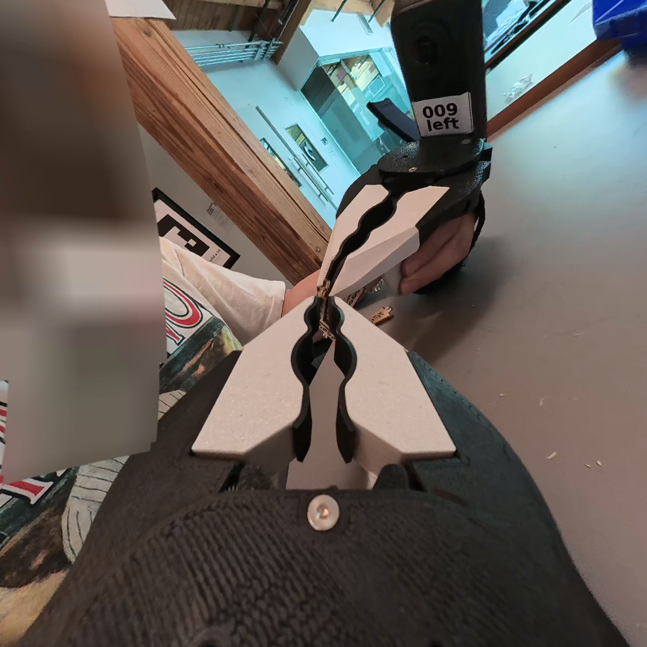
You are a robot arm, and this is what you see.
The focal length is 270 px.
What's farther from the viewpoint: the spot at pixel column 187, row 353 or the spot at pixel column 540, row 187? Reply in plain English.
Answer: the spot at pixel column 187, row 353
Depth order question: does the spot at pixel column 330, row 211 come after the spot at pixel column 258, row 594 going away from the camera? (Y/N)
Answer: Y
Where along the depth axis is the spot at pixel column 270, row 12, counting from the camera in m? Reply in plain English.
Answer: It's 3.958 m away.
Looking at this photo, what's the depth of the spot at pixel column 345, row 117 in m? Reply in plain English.
Answer: It's roughly 4.856 m from the lens.
The spot at pixel column 187, row 353 from the spot at pixel column 147, row 73, distance in m? Reply in plain English.
Answer: It's about 0.780 m.
How far off is the spot at pixel column 147, row 73 from whoever took this picture in m? Reply in plain English.
Answer: About 0.668 m from the camera.
How far apart are the spot at pixel column 345, row 117 and the spot at pixel column 540, row 187 in real space, point to point in m? Reply in plain English.
Answer: Close to 5.811 m.
